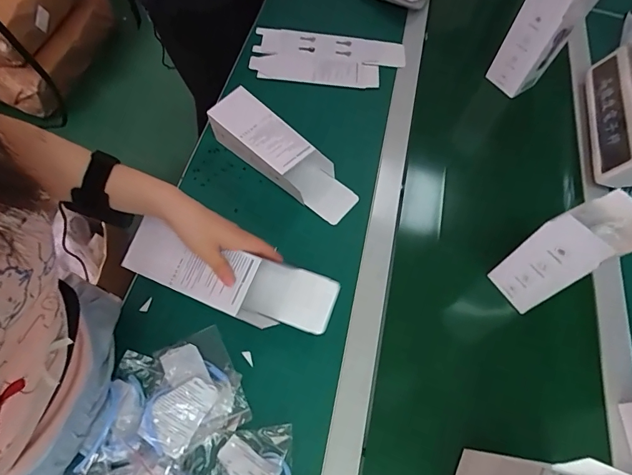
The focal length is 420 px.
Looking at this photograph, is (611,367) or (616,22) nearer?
(611,367)

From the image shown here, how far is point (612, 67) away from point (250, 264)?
29.72 inches

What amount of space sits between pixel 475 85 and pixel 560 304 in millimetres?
486

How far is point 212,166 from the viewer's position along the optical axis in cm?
66.8

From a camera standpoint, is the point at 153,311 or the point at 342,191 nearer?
the point at 153,311

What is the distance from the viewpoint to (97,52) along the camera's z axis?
182.1cm

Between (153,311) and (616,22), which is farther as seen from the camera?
(616,22)

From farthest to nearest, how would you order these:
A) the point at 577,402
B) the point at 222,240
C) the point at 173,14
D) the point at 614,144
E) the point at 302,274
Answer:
the point at 173,14 → the point at 614,144 → the point at 577,402 → the point at 302,274 → the point at 222,240

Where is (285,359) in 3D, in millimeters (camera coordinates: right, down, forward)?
(-42, 167, 570)

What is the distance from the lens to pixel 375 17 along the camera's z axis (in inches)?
33.79

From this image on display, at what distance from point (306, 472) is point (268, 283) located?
0.240 m

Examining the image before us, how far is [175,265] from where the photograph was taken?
488mm

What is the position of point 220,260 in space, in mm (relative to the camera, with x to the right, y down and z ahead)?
(-107, 26, 466)

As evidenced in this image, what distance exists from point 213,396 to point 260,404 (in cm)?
10.0

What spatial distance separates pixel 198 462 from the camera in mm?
461

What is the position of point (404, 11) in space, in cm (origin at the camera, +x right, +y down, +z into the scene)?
(17.5, -44.7, 82.1)

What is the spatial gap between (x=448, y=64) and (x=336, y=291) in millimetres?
629

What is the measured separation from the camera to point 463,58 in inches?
34.19

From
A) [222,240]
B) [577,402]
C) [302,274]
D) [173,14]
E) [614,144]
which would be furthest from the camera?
[173,14]

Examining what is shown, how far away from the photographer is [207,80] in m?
0.897

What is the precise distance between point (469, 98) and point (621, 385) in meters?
0.625

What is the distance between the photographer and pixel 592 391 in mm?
604

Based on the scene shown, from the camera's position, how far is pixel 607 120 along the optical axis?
69.9cm
